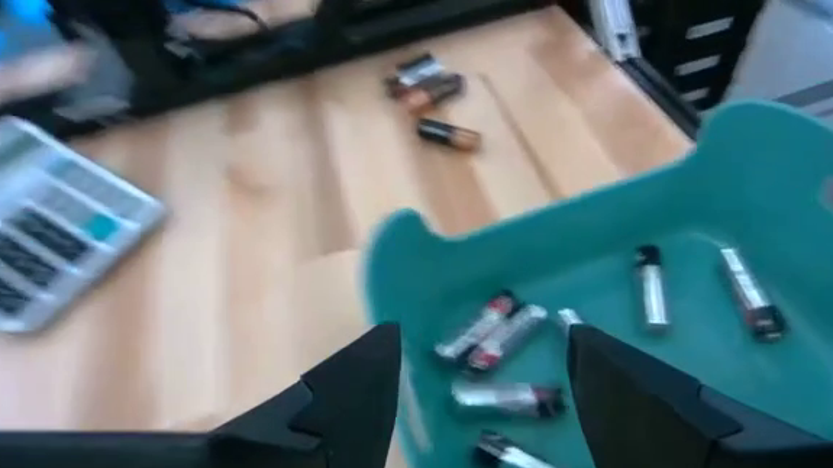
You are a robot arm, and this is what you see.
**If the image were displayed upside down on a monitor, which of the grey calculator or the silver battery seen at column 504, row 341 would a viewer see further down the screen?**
the grey calculator

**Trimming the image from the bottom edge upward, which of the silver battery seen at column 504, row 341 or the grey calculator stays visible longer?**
the grey calculator

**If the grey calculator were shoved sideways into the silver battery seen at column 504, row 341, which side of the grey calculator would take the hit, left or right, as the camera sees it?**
right

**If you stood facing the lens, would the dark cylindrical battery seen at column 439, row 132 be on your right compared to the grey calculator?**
no

